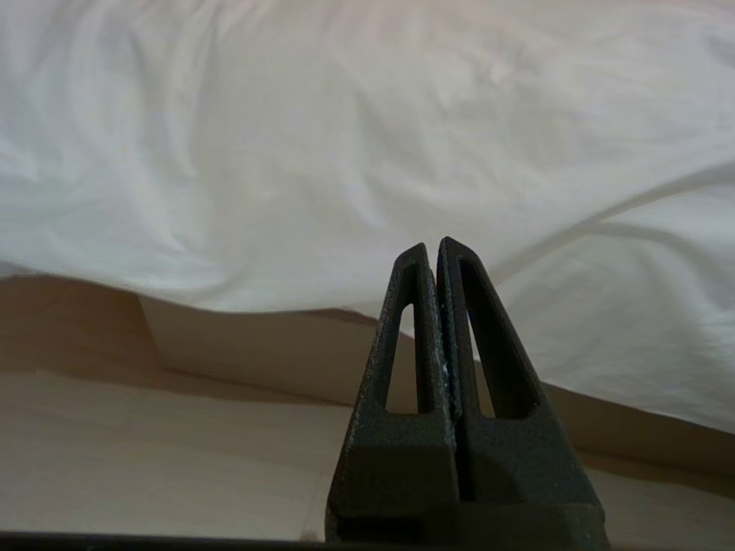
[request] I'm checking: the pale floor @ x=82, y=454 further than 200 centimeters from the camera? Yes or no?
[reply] No
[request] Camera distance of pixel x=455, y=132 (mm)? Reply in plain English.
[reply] Looking through the camera, pixel x=455, y=132 is about 477 millimeters away.
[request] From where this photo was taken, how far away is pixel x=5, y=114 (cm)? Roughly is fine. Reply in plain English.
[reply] The distance from the camera to pixel x=5, y=114 is 50 centimeters.
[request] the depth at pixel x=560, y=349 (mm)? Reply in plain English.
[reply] The depth of pixel x=560, y=349 is 531 millimeters.
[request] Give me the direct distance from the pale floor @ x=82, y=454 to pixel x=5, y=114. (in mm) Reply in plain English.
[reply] The real-world distance between the pale floor @ x=82, y=454 and pixel x=5, y=114 is approximately 572 millimeters.
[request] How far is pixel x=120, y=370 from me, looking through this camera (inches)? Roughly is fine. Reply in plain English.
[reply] From the lens, pixel x=120, y=370 is about 38 inches away.
